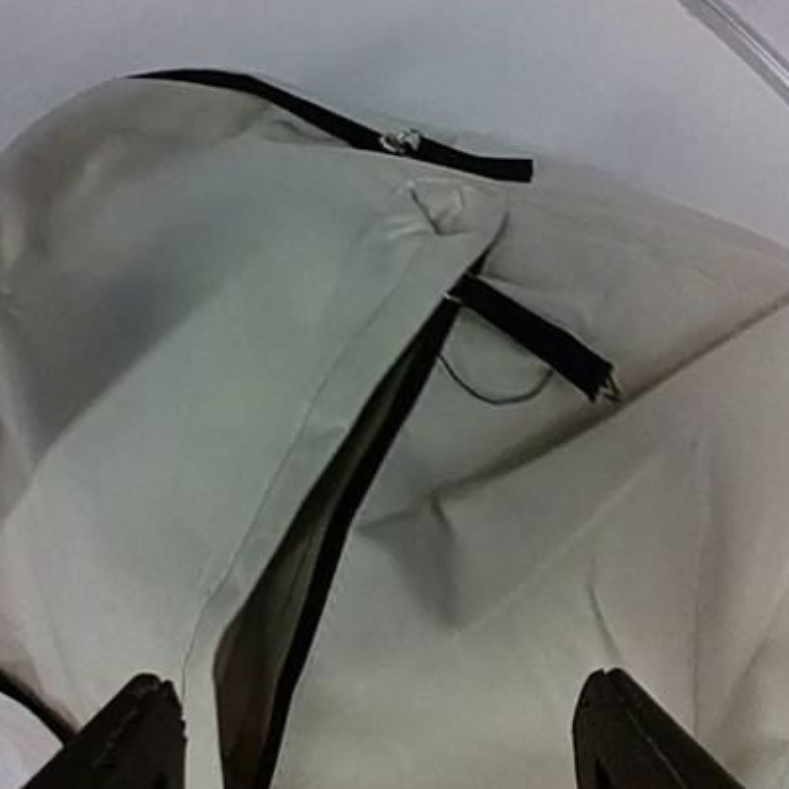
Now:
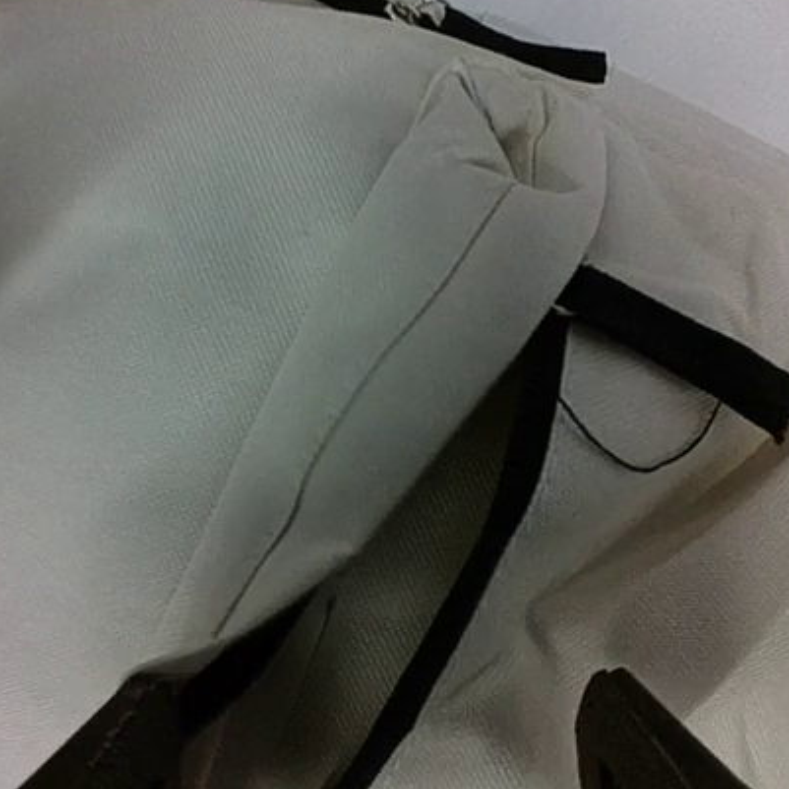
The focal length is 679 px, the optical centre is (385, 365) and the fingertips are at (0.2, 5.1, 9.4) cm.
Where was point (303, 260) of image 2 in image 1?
[313, 298]
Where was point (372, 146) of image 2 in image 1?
[355, 231]
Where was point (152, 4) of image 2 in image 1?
[221, 142]
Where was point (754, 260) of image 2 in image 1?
[614, 287]
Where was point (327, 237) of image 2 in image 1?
[327, 283]
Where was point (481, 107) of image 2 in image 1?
[421, 204]
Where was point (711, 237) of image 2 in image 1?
[583, 272]
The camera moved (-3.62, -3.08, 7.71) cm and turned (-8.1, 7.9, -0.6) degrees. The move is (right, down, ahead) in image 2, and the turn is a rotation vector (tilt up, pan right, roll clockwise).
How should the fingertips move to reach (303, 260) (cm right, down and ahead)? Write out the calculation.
Same point in image 1: (313, 298)
Lens distortion: small
Corrected for the turn = (313, 298) rotated by (8.1, -7.9, 0.6) degrees = (214, 195)
Parallax in x = 214 - 303 = -89 px
Pixels from centre = 214 - 385 = -171 px
Depth = (focal length * move right - pixels from centre * move ahead) / parallax = (679 * (-3.62) - (-171) * 7.71) / (-89) = (-2457.98 - (-1318.41)) / (-89) = -1139.57 / (-89) = 12.8 cm
Right of the camera = (x - centre x) * depth / focal length = (303 - 385) * 12.8 / 679 = -1.5 cm
Down from the camera = (y - centre y) * depth / focal length = (260 - 365) * 12.8 / 679 = -2.0 cm
Offset = (right, down, depth) - fingertips = (-1.5, -2.0, 12.8) - (0.2, 5.1, 9.4) = (-1.7, -7.1, 3.4) cm
Would the fingertips close on that exact spot? no
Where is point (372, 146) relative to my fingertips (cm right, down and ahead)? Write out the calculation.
Same point in image 1: (355, 231)
Lens distortion: small
Corrected for the turn = (355, 231) rotated by (8.1, -7.9, 0.6) degrees = (259, 124)
Parallax in x = 259 - 372 = -113 px
Pixels from centre = 259 - 385 = -126 px
Depth = (focal length * move right - pixels from centre * move ahead) / parallax = (679 * (-3.62) - (-126) * 7.71) / (-113) = (-2457.98 - (-971.46)) / (-113) = -1486.52 / (-113) = 13.2 cm
Right of the camera ≈ -0.3 cm
Down from the camera ≈ -4.4 cm
Offset = (right, down, depth) - fingertips = (-0.3, -4.4, 13.2) - (0.2, 5.1, 9.4) = (-0.5, -9.5, 3.8) cm
Would the fingertips close on that exact spot? no
